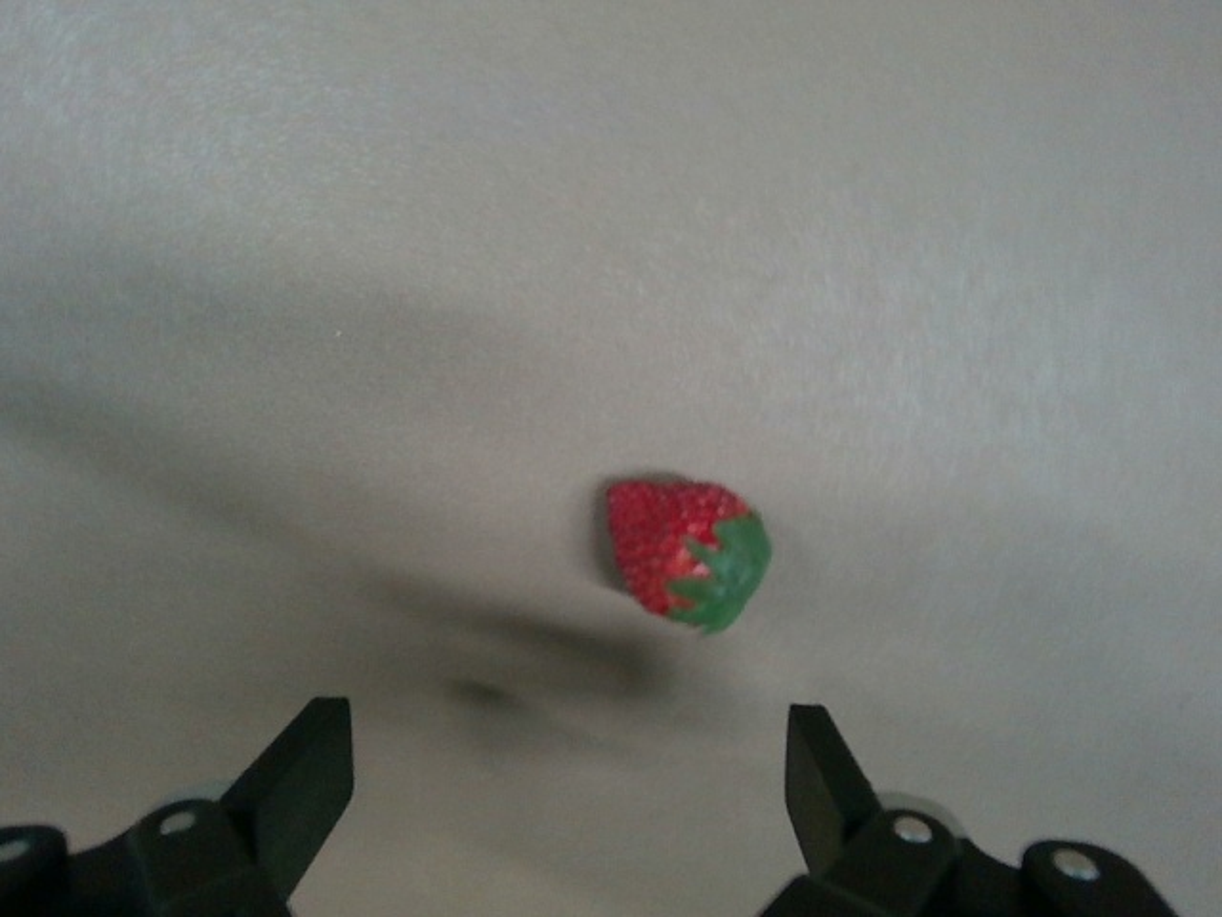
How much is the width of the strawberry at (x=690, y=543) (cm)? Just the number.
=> 3.2
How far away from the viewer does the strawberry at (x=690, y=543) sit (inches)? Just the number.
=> 5.9
